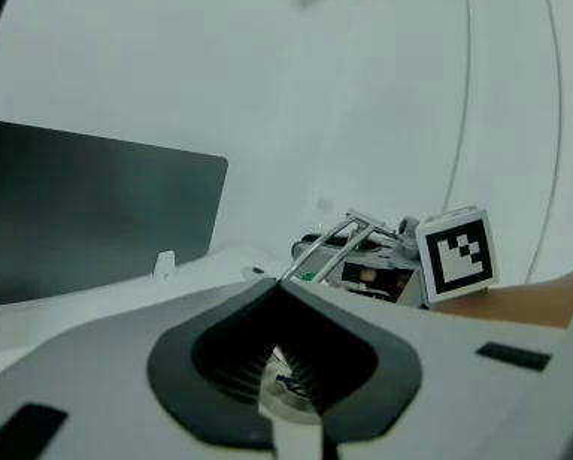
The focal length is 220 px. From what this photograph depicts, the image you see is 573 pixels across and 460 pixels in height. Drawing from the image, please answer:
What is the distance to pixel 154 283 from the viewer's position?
1.290ft

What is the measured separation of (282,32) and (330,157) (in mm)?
396

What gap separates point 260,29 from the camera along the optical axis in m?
0.401

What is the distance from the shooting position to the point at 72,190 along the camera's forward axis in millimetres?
210

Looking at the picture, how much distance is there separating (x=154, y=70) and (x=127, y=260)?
31.8 cm

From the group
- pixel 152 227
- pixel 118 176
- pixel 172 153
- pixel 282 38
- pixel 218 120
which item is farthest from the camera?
pixel 282 38

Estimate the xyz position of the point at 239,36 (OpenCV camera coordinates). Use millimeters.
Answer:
(-102, -415, 367)

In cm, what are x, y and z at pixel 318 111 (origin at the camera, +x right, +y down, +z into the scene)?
(10.1, -35.3, 60.9)

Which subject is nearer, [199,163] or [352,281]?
[352,281]

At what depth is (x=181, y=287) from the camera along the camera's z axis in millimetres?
414

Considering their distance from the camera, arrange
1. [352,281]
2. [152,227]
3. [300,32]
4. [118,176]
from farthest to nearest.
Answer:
1. [300,32]
2. [152,227]
3. [118,176]
4. [352,281]

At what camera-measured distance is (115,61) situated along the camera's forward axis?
8.41 inches

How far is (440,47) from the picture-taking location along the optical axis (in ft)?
1.401

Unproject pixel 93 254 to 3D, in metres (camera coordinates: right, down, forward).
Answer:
(-0.278, 0.051, 0.273)

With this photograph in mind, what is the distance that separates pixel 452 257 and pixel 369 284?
0.278ft

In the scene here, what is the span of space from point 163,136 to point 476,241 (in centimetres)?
45.5

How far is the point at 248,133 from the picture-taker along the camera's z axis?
0.533 m

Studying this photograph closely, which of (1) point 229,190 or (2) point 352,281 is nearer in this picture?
(2) point 352,281

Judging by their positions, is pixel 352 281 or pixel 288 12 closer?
pixel 352 281

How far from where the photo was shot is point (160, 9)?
21.6 cm

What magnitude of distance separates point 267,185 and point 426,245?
56.3 cm

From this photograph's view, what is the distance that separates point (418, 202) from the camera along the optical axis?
55.4cm

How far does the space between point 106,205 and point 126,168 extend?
0.195ft
